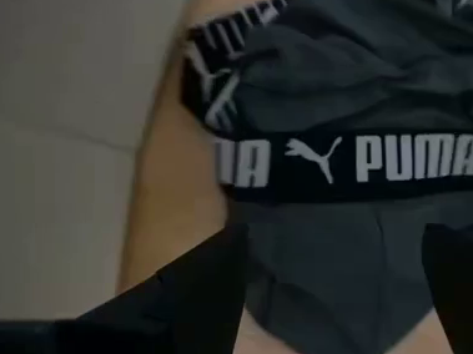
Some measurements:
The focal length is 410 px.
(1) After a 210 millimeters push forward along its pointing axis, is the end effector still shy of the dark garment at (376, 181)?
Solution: Nope.
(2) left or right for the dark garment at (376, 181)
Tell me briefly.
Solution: Going by the photo, right.
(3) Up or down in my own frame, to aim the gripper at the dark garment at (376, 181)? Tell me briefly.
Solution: It's down in the gripper's frame.
